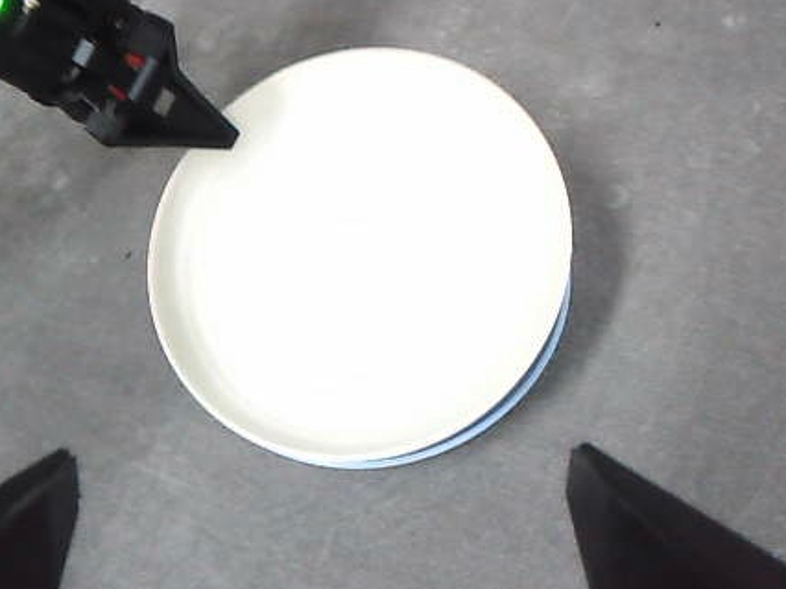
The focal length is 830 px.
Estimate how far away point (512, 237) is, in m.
0.390
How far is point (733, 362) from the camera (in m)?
0.386
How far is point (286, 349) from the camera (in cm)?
40.7
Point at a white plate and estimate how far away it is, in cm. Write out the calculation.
Pixel: (358, 268)
Edge pixels: (208, 410), (515, 103)
Apparent size = sqrt((515 - 208)^2 + (410 - 103)^2) = 434 px
Physical size ≈ 20.4 cm
Depth = focal length * physical size / apparent size = 830 * 20.4 / 434 = 39.0 cm
